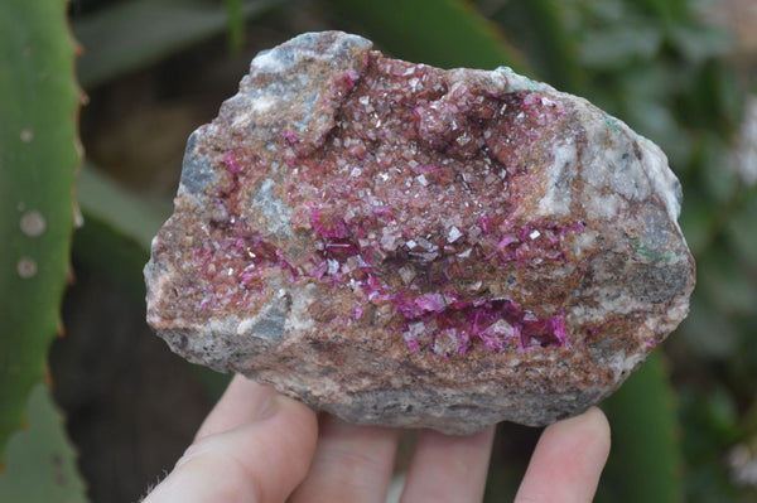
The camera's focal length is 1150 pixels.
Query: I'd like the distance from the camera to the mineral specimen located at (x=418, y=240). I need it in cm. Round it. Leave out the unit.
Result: 23
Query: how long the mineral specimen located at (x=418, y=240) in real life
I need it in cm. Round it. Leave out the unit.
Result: 11
